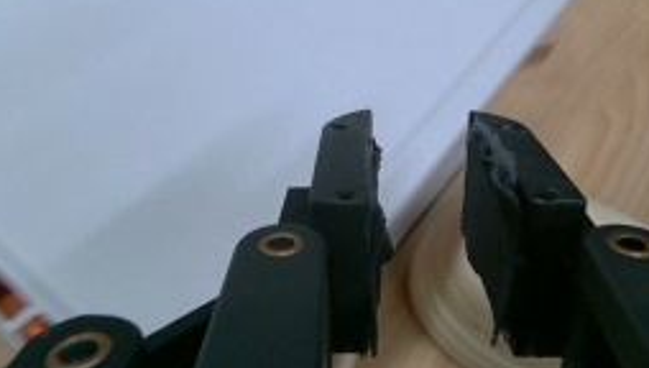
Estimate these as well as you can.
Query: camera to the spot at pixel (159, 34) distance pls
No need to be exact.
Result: ~0.14 m
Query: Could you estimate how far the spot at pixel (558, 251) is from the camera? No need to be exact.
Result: ~0.08 m
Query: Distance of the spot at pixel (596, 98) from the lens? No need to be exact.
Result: ~0.38 m
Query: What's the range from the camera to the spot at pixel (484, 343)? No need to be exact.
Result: ~0.29 m
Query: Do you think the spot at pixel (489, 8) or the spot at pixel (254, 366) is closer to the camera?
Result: the spot at pixel (254, 366)
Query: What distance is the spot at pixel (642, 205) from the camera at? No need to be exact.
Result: ~0.35 m
